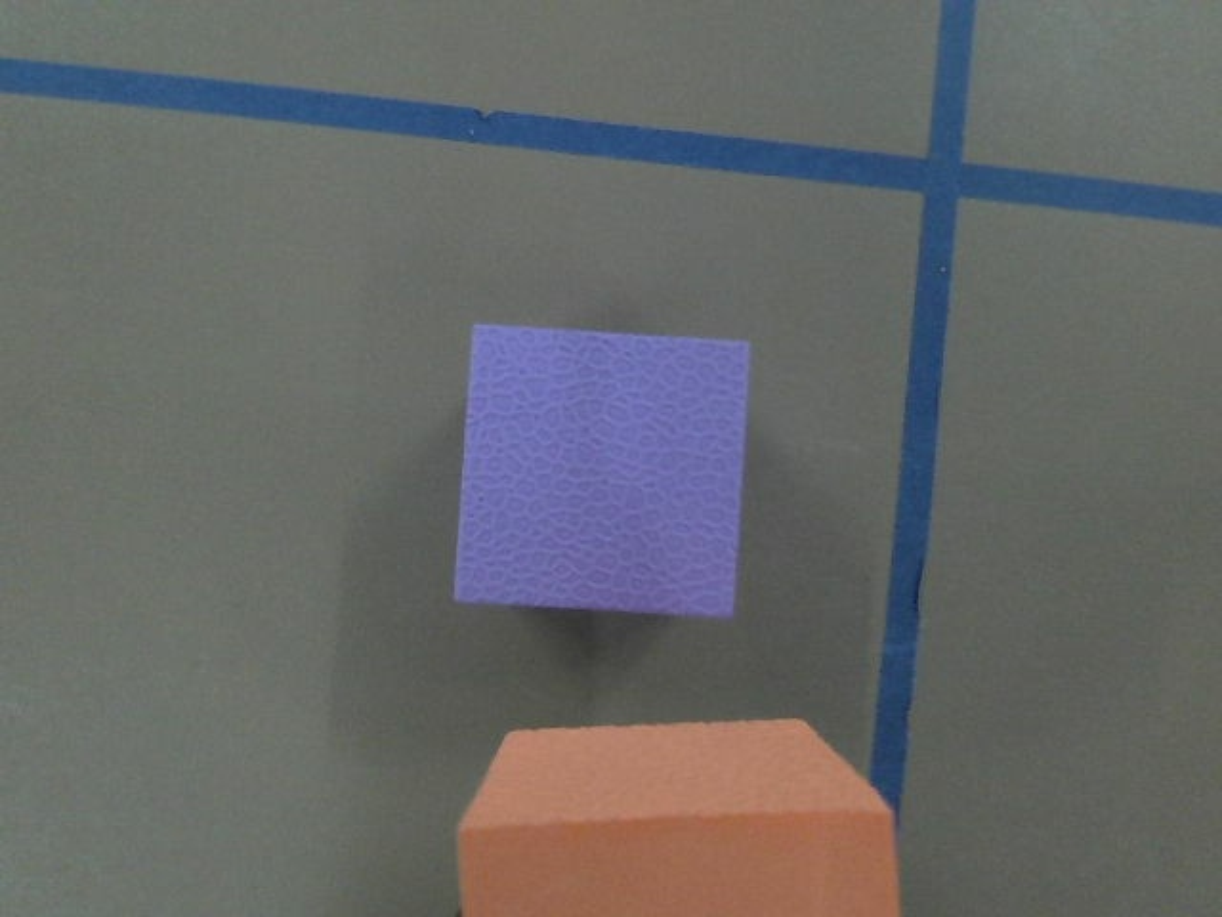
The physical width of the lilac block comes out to 59 millimetres.
